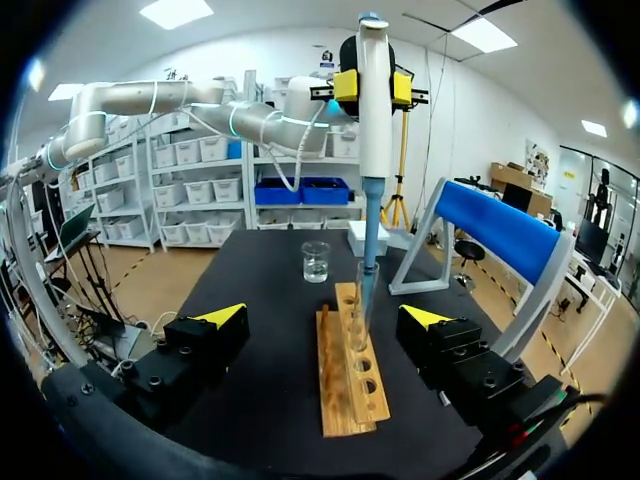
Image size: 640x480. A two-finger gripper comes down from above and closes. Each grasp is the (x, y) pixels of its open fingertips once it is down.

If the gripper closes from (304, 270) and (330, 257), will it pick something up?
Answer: Yes

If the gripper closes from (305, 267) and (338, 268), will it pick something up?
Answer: No

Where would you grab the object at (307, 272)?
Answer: [[300, 265], [331, 264]]

